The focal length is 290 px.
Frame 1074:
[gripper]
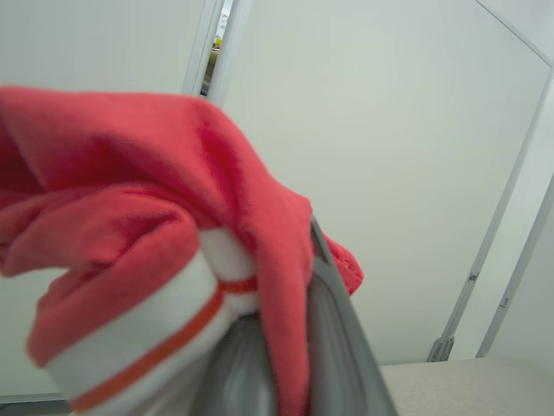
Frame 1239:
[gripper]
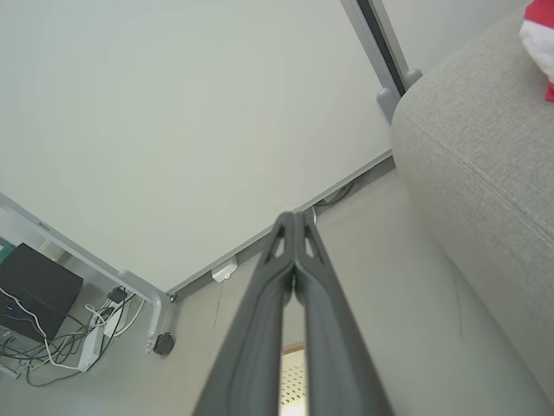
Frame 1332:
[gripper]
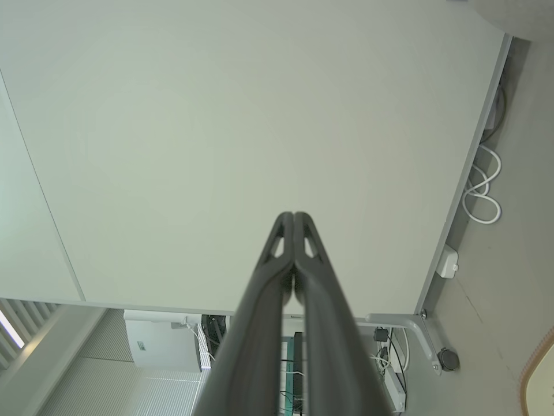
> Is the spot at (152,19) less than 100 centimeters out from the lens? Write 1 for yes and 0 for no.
1
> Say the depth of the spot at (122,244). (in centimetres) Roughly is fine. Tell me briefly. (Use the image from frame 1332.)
Along the camera's viewing axis, the spot at (122,244) is 90 centimeters out.
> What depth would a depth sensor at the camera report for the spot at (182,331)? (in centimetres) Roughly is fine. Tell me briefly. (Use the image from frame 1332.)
The camera sees the spot at (182,331) at a depth of 121 centimeters.
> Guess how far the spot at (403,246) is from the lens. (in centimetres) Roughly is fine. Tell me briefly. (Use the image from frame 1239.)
The spot at (403,246) sits 63 centimeters from the camera.
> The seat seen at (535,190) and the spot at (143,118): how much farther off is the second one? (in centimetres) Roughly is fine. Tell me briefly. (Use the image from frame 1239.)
Relative to the seat seen at (535,190), the spot at (143,118) is further back by 50 centimeters.
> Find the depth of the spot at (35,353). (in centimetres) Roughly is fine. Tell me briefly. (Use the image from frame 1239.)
Seen from the camera, the spot at (35,353) lies at a depth of 147 centimeters.
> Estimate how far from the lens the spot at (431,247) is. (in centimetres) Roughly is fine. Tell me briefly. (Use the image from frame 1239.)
The spot at (431,247) appears at a camera distance of 59 centimeters.
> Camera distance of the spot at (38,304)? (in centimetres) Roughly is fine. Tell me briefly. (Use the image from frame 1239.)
Measured from the camera, the spot at (38,304) is 159 centimeters away.
